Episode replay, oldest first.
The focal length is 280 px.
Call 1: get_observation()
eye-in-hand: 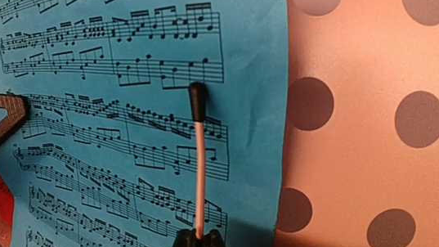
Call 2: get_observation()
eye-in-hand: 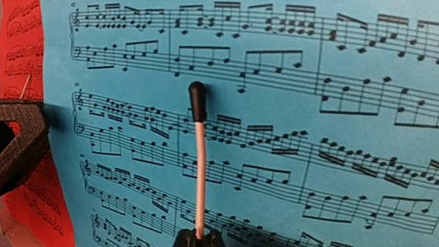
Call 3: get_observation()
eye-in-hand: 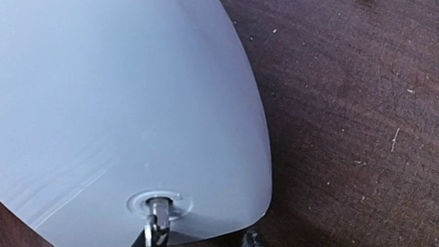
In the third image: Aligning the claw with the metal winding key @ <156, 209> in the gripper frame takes 1.3 cm to the left and 2.5 cm up.
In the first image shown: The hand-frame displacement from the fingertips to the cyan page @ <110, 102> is 4.3 cm to the left, 3.1 cm up and 5.3 cm forward.
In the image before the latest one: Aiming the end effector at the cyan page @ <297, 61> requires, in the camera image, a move up.
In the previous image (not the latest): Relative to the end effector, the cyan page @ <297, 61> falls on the right.
